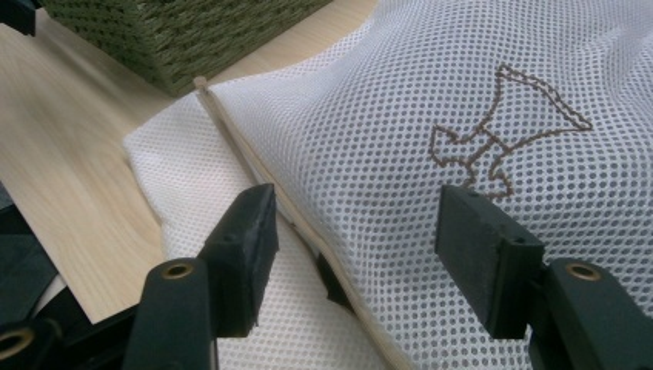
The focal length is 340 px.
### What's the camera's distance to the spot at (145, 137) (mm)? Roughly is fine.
262

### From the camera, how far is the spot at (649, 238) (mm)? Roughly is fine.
130

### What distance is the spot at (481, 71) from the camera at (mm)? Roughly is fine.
173

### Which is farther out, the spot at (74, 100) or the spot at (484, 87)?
spot at (74, 100)

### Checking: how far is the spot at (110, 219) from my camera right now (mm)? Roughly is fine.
236

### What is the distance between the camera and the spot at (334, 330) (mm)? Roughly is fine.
184

